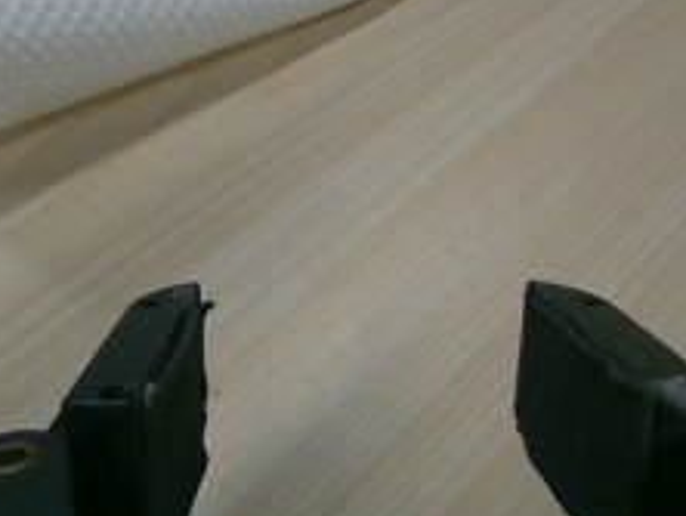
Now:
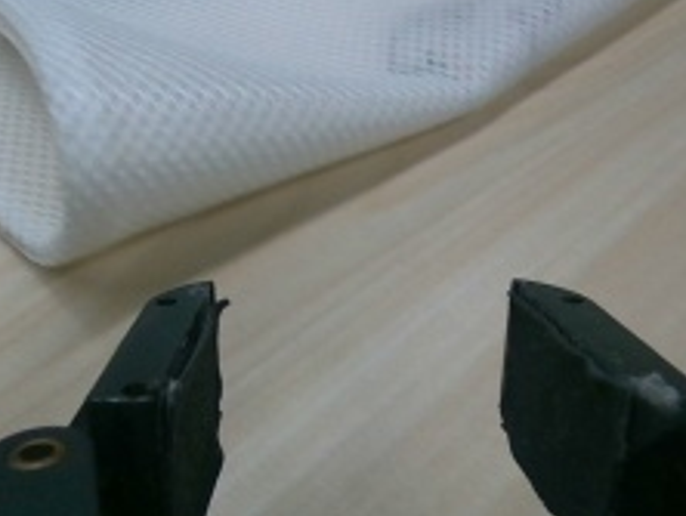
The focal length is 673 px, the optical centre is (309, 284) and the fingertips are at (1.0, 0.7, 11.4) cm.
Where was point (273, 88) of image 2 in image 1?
out of view
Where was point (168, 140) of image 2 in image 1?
[38, 15]
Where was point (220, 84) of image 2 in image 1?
out of view
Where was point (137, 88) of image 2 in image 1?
out of view
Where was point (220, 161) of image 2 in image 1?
[98, 39]
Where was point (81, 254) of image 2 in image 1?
out of view
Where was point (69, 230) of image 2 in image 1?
out of view
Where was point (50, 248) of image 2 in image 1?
out of view
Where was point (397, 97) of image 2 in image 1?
out of view
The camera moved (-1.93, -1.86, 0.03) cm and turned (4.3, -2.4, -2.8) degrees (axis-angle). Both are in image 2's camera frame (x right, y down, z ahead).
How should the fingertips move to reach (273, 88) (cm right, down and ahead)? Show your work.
Same point in image 1: out of view, so can't triangulate
Depth: about 18.1 cm
Right of the camera = (x - centre x) * depth / focal length = (273 - 309) * 18.1 / 673 = -1.0 cm
Down from the camera = (y - centre y) * depth / focal length = (88 - 284) * 18.1 / 673 = -5.3 cm
From the fingertips = (right, down, depth) - fingertips = (-1.0, -5.3, 18.1) - (1.0, 0.7, 11.4) = (-2.0, -6.0, 6.7) cm
Would closing now pinch that exact spot? no
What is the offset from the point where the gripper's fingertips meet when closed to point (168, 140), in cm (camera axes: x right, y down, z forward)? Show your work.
Same point in image 1: (38, 15)
Lens distortion: small
With the camera's turn undone = (38, 15) rotated by (-4.3, 2.4, 2.8) degrees = (89, 64)
Disparity in x = 89 - 168 = -79 px
Pixels from centre = 89 - 309 = -220 px
Depth = (focal length * move right - pixels from centre * move ahead) / disparity = (673 * (-1.93) - (-220) * 0.03) / (-79) = (-1298.89 - (-6.6)) / (-79) = -1292.29 / (-79) = 16.4 cm
Right of the camera = (x - centre x) * depth / focal length = (168 - 309) * 16.4 / 673 = -3.4 cm
Down from the camera = (y - centre y) * depth / focal length = (140 - 284) * 16.4 / 673 = -3.5 cm
From the fingertips = (right, down, depth) - fingertips = (-3.4, -3.5, 16.4) - (1.0, 0.7, 11.4) = (-4.4, -4.2, 5.0) cm
Would closing now pinch that exact spot? no
